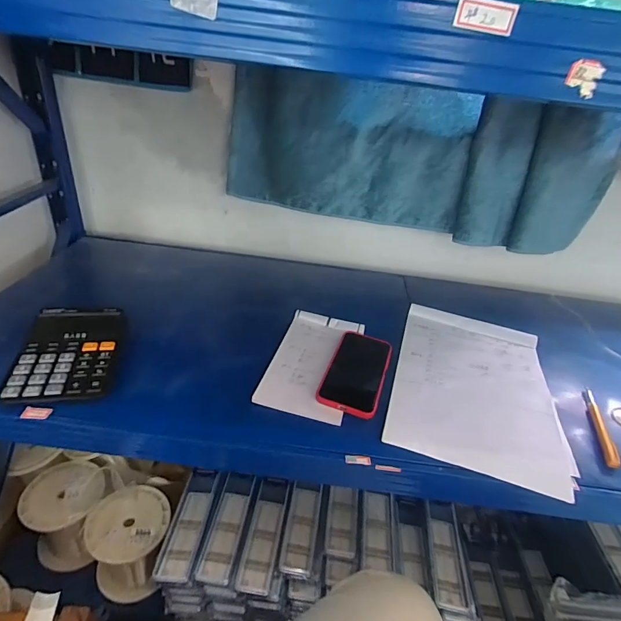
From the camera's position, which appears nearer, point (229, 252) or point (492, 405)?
point (492, 405)

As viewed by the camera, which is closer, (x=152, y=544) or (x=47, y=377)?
(x=47, y=377)

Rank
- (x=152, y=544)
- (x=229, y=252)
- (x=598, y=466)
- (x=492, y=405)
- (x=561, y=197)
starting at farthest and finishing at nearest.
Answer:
(x=229, y=252) → (x=561, y=197) → (x=152, y=544) → (x=492, y=405) → (x=598, y=466)

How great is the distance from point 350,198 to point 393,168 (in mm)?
100

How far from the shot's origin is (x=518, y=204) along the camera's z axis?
794mm

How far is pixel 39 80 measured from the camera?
2.367 feet

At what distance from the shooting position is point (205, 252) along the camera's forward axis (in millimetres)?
949

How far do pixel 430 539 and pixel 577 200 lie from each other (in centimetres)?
70.3

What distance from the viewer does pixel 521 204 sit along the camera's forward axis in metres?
0.79

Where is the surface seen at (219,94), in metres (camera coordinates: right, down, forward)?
(-0.172, -0.411, 0.761)

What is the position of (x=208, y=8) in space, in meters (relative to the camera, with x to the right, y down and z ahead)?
(-0.062, -0.184, 0.243)

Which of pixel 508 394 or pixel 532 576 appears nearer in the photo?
pixel 508 394

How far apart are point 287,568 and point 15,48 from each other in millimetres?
980

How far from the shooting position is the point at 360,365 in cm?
93.2

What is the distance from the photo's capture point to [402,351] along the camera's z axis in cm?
63.6

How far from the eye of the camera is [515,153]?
2.461 ft

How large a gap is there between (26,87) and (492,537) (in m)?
1.30

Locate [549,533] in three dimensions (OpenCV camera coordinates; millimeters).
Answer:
(497, 464, 842)

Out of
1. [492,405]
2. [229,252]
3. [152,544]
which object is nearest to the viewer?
[492,405]

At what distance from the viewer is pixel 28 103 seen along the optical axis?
0.73 meters

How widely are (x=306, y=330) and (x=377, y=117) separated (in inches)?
16.34

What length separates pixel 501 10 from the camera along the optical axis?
9.23 inches

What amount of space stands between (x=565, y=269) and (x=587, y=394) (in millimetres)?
886
